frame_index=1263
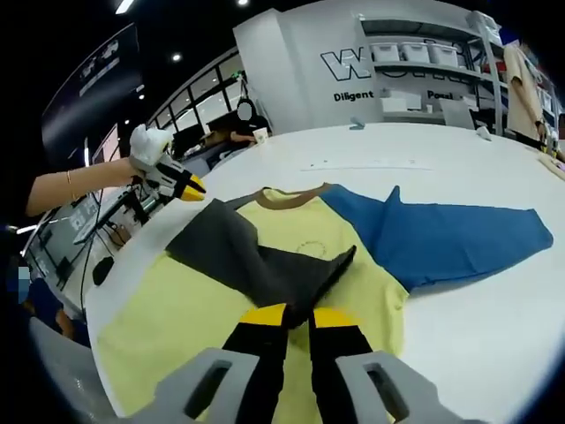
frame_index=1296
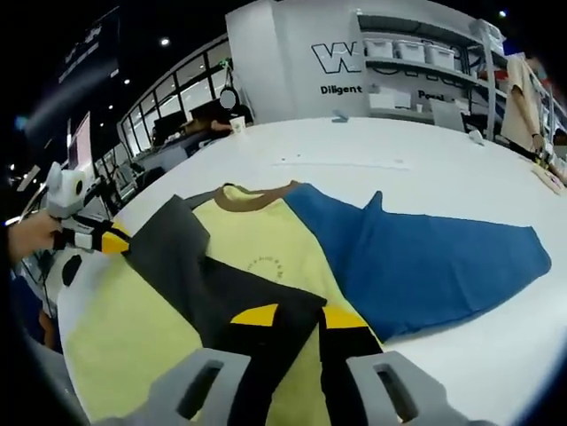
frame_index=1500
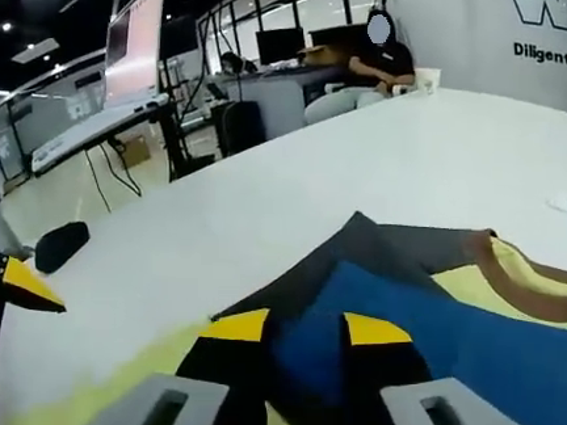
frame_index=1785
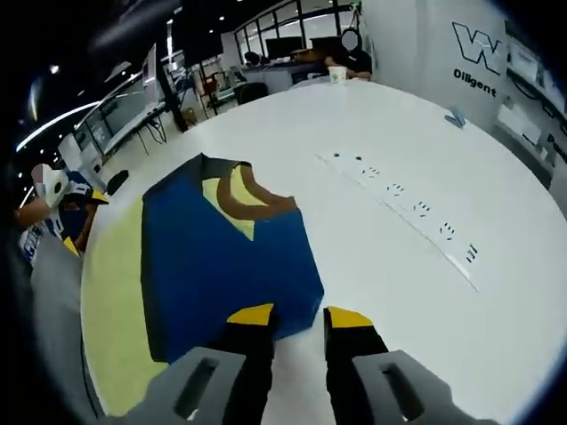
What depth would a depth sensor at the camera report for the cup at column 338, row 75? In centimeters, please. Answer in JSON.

{"result_cm": 55.8}

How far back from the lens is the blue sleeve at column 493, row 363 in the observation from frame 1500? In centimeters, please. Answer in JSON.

{"result_cm": 10.3}

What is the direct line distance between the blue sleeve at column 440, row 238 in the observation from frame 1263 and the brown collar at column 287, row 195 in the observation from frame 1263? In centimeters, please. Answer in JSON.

{"result_cm": 23.8}

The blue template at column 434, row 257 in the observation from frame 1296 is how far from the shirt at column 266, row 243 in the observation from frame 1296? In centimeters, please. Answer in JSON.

{"result_cm": 16.8}

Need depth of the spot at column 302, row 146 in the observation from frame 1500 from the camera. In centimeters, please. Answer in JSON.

{"result_cm": 45.9}

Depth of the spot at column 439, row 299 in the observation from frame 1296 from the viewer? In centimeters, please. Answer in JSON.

{"result_cm": 10.1}

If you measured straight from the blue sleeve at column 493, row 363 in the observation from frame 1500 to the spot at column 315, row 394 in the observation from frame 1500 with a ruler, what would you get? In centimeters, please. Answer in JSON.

{"result_cm": 9.9}

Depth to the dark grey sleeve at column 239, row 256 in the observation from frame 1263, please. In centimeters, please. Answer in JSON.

{"result_cm": 20.9}

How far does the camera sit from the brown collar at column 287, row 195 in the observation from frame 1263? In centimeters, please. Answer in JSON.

{"result_cm": 31.0}

